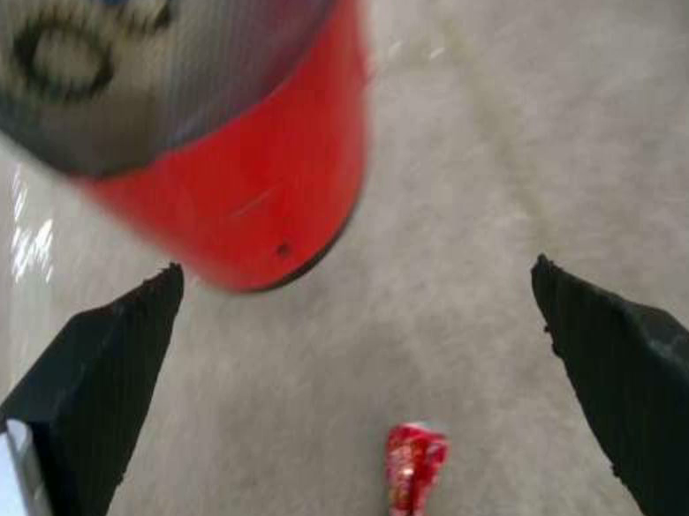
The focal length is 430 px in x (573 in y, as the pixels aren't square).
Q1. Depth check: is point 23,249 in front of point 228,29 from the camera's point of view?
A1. No.

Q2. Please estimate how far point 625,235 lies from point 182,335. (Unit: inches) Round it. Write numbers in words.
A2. Twenty-three inches.

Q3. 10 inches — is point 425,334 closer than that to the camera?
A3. No.

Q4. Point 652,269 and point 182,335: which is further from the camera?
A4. Point 652,269.

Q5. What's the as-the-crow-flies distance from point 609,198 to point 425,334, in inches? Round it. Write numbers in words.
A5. Thirteen inches.

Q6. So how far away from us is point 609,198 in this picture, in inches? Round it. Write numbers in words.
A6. Twenty-five inches.

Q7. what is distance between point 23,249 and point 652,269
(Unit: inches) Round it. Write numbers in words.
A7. Thirty-two inches.

